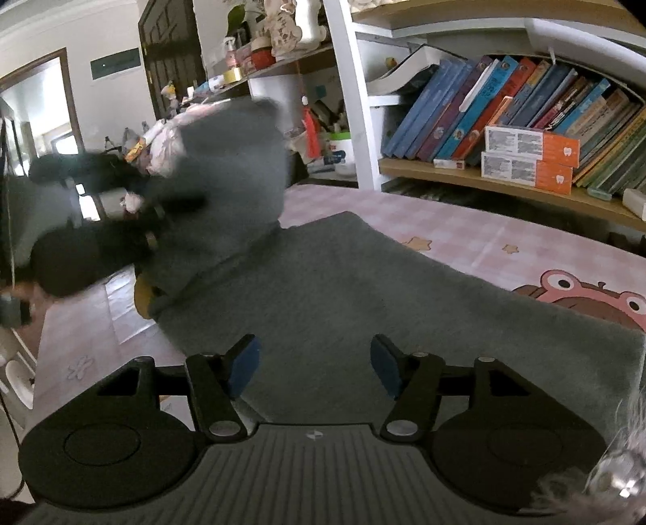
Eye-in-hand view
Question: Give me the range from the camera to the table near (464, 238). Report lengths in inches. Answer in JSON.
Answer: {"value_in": 12.6}

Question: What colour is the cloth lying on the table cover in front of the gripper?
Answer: The cloth is dark grey.

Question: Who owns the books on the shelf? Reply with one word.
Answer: Unknown

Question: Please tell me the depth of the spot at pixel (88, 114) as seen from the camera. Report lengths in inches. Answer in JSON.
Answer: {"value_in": 67.5}

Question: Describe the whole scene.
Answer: A cloth is spread over a table with a patterned cover, and part of it is lifted up on the left beside a blurry black device. Behind the table is a shelf with a row of books and some small boxes, with a cluttered area further left. Black gripper parts fill the bottom of the view.

